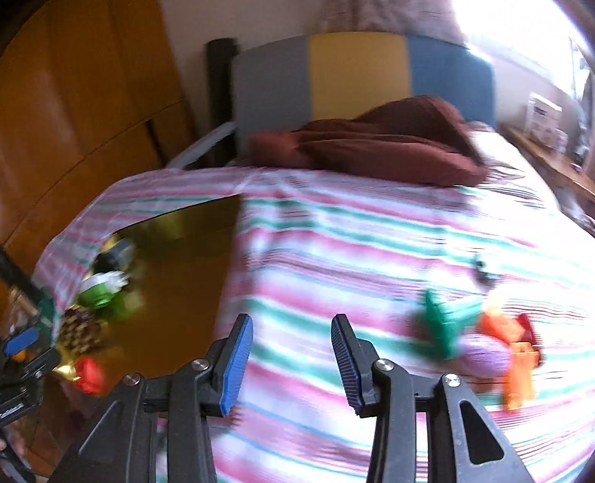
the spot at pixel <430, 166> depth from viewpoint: 13.6 inches
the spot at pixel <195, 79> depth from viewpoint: 43.2 inches
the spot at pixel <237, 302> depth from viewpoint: 9.7 inches
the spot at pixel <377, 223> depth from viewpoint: 12.6 inches
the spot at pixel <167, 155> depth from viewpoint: 45.4 inches
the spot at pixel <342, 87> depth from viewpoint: 29.5 inches
